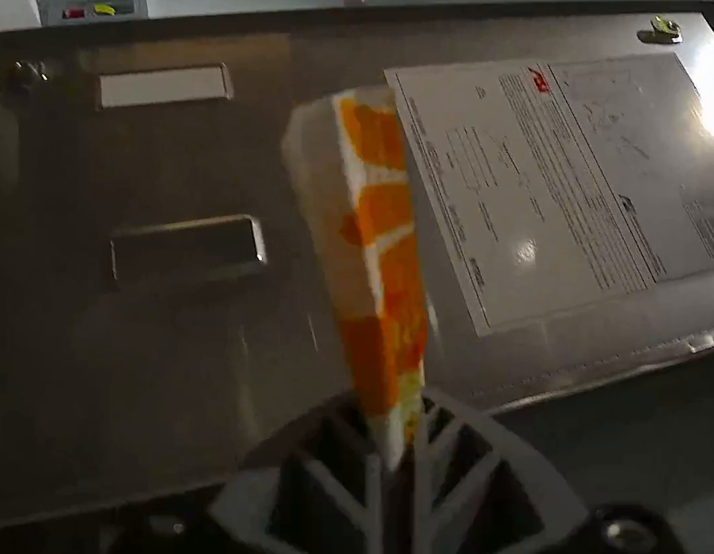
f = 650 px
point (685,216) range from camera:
17.8 in.
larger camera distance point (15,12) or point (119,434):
Point (15,12).
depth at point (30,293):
13.9 in.
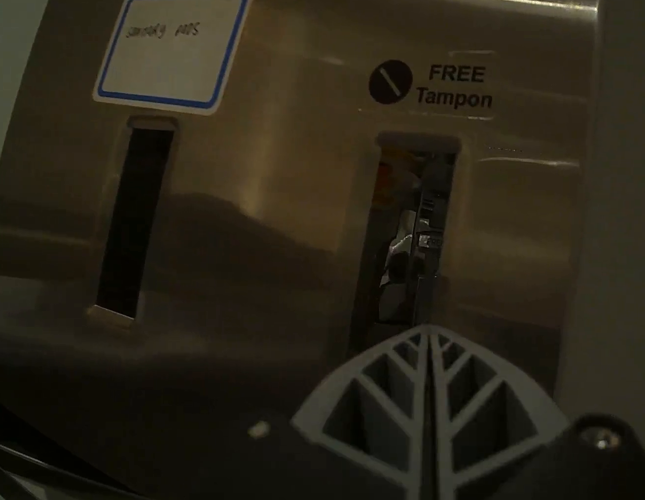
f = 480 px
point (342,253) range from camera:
7.2 in.
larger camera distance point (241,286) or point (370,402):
Point (241,286).
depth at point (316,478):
2.8 in.
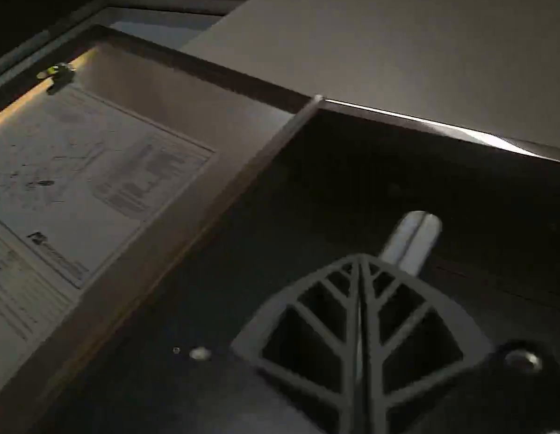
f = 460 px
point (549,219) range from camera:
10.3 in.
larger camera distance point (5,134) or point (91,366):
Point (5,134).
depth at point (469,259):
11.8 in.
